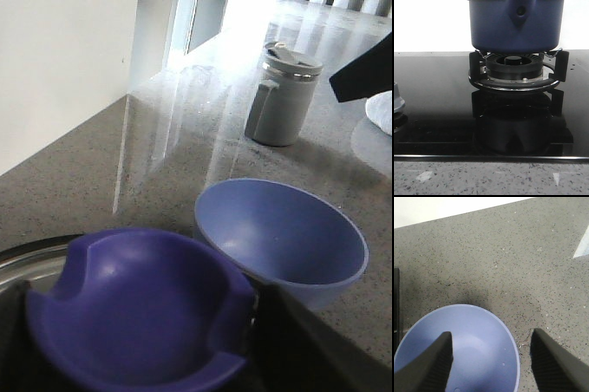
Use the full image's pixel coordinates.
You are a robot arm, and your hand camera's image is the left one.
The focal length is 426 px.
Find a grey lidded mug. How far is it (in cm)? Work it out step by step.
Position in the image: (283, 94)
Edge pixels: (271, 146), (295, 51)
Size in the image = sqrt((295 - 271)^2 + (146 - 51)^2) = 98 px
Actual size ≈ 14.3 cm
Distance = focal length * actual size / size in the image = 426 * 14.3 / 98 = 62.2 cm
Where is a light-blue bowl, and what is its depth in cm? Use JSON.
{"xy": [278, 230], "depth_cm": 44.3}
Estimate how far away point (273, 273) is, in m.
0.411
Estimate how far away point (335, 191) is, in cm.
57.3
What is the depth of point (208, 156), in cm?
60.6
